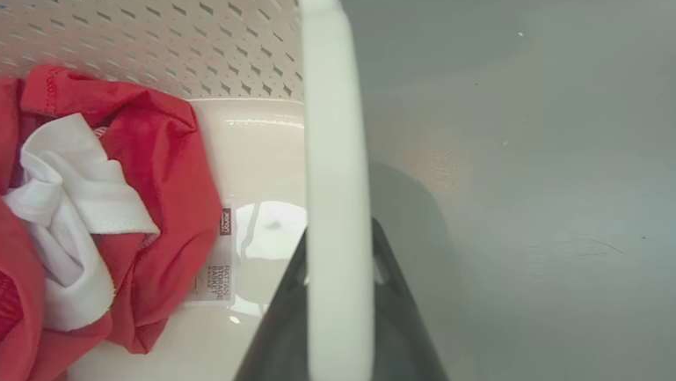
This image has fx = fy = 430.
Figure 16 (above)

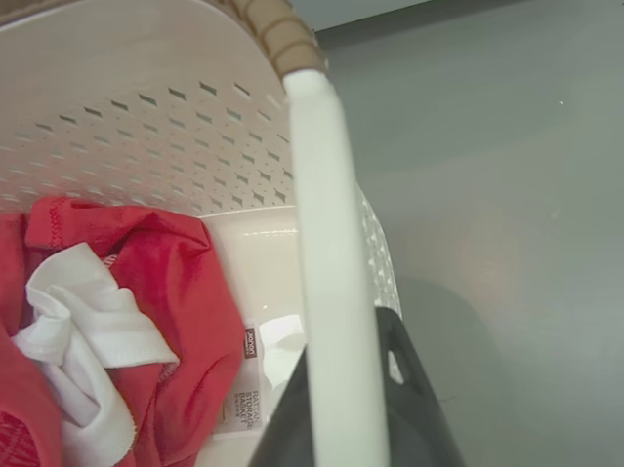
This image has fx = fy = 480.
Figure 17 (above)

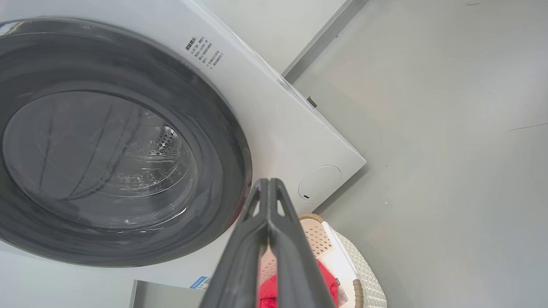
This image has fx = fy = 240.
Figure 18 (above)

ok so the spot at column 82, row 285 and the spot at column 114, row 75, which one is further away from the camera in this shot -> the spot at column 82, row 285
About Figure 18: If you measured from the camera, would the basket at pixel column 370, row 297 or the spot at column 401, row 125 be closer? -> the basket at pixel column 370, row 297
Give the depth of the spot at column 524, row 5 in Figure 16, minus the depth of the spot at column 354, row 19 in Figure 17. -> -4.9 centimeters
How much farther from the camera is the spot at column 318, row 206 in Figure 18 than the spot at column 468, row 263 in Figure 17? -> 40.1 centimeters
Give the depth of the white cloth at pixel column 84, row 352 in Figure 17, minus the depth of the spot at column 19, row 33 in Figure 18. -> -9.6 centimeters
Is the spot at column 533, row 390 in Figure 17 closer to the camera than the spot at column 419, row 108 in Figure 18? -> yes
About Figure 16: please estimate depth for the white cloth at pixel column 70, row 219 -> 18.8 centimeters
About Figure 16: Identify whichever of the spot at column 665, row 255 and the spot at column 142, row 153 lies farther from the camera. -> the spot at column 142, row 153
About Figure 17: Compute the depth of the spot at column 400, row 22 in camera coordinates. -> 25.2 centimeters
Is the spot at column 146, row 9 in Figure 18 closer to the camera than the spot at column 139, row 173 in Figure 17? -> no
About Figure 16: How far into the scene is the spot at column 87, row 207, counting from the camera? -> 19.4 centimeters
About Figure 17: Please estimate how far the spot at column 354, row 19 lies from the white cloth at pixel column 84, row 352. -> 20.1 centimeters
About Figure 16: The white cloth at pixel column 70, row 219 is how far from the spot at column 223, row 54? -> 9.9 centimeters
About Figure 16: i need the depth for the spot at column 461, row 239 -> 20.8 centimeters
